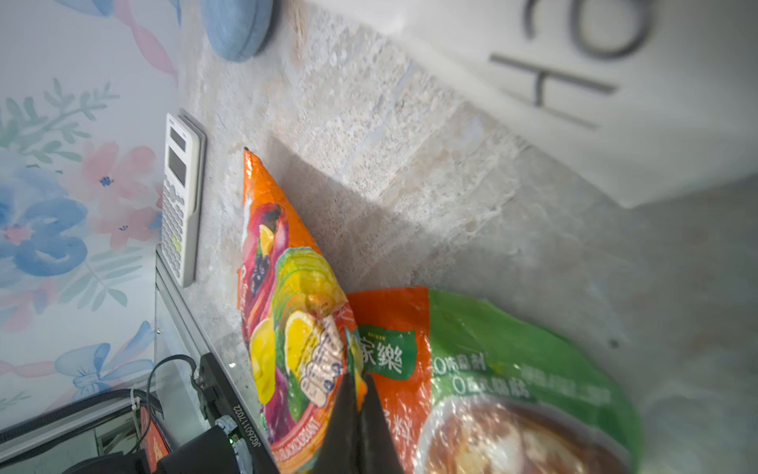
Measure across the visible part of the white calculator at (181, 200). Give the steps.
Physical size ≈ 17.7 cm
Edges: (177, 284), (187, 115)
Size in the image = √((187 - 177)² + (284 - 115)²) = 169 px
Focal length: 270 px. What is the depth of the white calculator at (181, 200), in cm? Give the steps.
Distance = focal length · physical size / size in the image = 270 · 17.7 / 169 = 28.3 cm
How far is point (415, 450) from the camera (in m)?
0.06
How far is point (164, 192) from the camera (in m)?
0.31
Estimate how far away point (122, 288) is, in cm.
41.5
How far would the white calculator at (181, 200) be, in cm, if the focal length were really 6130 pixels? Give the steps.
Distance = focal length · physical size / size in the image = 6130 · 17.7 / 169 = 642.0 cm
